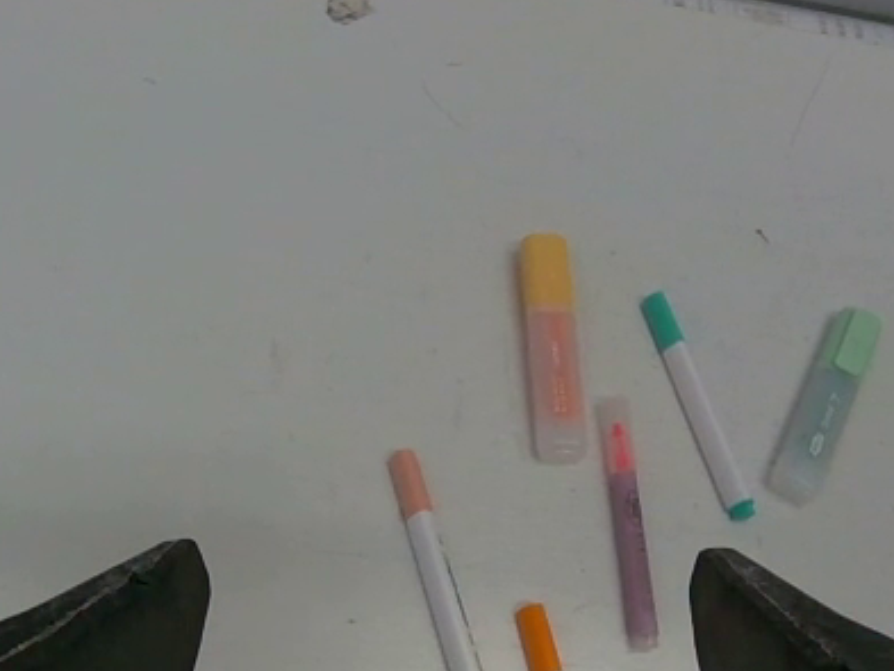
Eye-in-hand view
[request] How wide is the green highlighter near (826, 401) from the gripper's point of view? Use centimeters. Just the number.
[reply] 2.8
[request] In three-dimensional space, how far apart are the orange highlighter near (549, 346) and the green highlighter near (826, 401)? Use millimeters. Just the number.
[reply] 142
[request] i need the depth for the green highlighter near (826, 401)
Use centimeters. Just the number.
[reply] 44.1
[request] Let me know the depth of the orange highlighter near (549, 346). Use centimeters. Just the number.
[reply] 42.4
